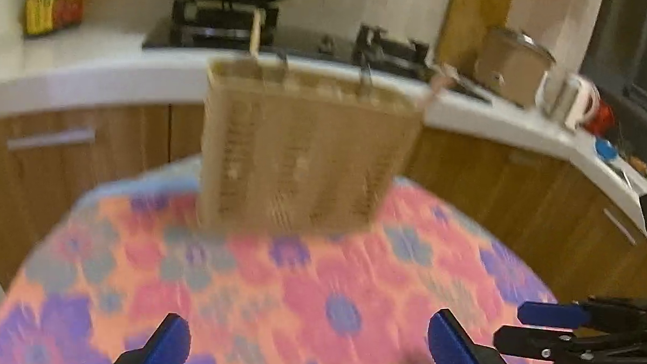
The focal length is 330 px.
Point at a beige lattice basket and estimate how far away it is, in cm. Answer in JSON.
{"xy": [302, 151], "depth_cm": 26.2}
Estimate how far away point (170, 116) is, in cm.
39.6
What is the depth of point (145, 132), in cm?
39.7
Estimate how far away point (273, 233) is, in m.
0.317
